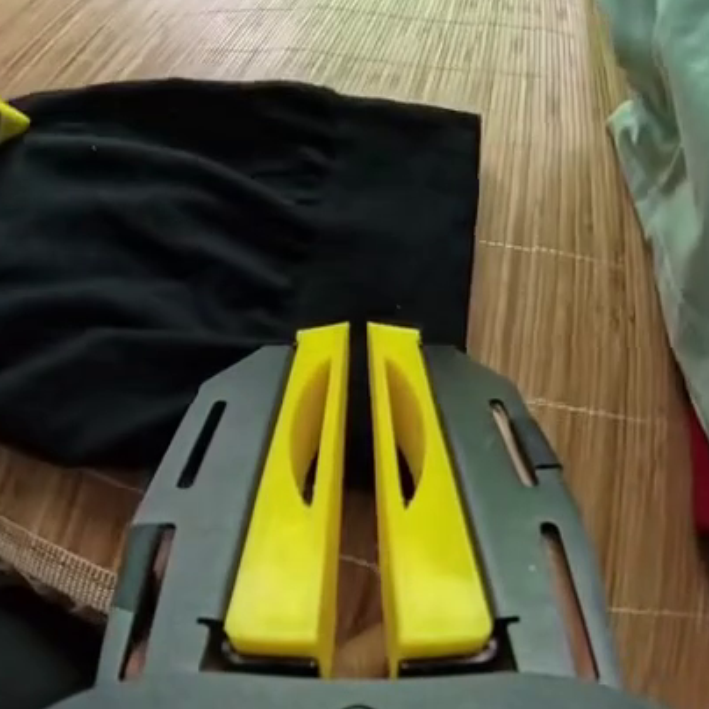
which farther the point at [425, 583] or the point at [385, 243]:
point at [385, 243]
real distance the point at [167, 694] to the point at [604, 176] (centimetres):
30
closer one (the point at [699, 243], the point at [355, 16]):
point at [699, 243]
